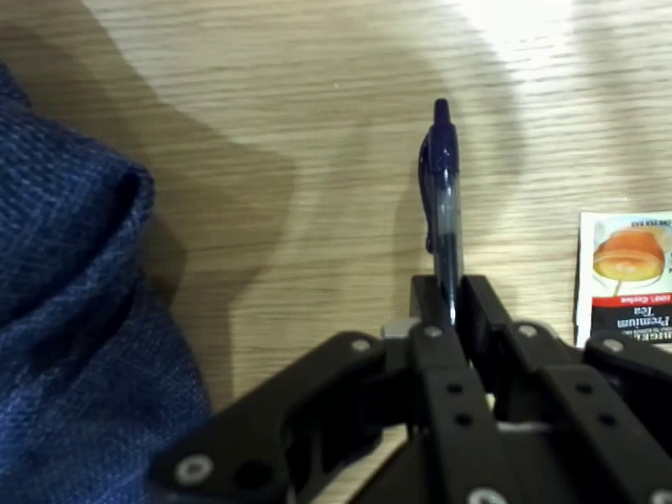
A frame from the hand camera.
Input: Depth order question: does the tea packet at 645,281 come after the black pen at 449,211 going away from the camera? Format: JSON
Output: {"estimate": true}
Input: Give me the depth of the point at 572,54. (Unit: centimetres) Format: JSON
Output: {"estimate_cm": 19.7}
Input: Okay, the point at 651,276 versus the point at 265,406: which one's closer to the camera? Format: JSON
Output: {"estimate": "point at 265,406"}
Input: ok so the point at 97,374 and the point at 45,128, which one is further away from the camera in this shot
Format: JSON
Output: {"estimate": "point at 97,374"}
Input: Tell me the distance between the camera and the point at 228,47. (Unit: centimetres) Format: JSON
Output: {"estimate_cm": 20.7}
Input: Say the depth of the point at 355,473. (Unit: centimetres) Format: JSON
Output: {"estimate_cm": 11.9}
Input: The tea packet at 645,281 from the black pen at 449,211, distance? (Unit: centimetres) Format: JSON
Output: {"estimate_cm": 11.8}
